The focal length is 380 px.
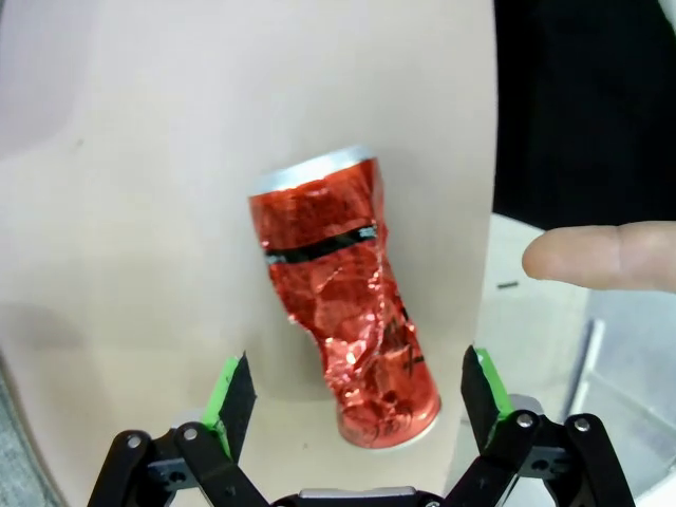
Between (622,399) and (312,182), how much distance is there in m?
1.797

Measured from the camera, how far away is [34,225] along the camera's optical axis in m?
0.148

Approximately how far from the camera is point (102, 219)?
15.6 centimetres

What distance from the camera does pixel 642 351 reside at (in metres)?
1.200

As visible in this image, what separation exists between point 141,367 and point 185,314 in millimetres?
39

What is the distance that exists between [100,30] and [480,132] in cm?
19.6

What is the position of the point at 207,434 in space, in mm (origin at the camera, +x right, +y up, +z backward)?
(-34, -46, -92)

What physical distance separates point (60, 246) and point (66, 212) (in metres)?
0.017

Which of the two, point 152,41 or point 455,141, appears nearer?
point 152,41

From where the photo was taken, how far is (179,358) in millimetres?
175

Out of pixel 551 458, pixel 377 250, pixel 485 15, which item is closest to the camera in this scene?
pixel 551 458

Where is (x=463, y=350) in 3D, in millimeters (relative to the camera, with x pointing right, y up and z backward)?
(71, -49, -204)

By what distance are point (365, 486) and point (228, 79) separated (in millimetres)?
238

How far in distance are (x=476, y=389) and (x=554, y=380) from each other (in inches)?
63.52

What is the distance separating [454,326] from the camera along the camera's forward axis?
0.200m

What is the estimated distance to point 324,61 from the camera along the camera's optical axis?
0.527 feet

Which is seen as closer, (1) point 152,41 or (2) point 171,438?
(2) point 171,438

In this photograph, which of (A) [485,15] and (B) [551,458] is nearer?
(B) [551,458]

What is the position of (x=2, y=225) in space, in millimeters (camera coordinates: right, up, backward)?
(-171, 19, -144)

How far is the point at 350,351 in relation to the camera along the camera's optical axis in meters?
0.139

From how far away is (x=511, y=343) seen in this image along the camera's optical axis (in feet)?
4.267

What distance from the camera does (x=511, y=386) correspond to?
4.428 feet

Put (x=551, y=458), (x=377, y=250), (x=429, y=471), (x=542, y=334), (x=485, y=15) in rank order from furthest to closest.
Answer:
1. (x=542, y=334)
2. (x=429, y=471)
3. (x=485, y=15)
4. (x=377, y=250)
5. (x=551, y=458)
